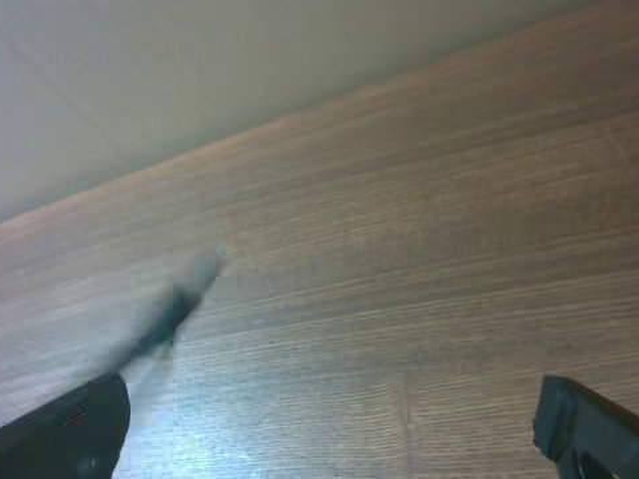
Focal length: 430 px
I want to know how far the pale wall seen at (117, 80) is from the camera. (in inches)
17.1in
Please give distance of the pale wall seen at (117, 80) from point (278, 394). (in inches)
13.6in
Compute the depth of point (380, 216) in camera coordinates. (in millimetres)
334mm
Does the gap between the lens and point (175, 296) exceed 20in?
no
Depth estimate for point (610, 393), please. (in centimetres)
21.3cm
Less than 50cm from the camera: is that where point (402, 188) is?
yes
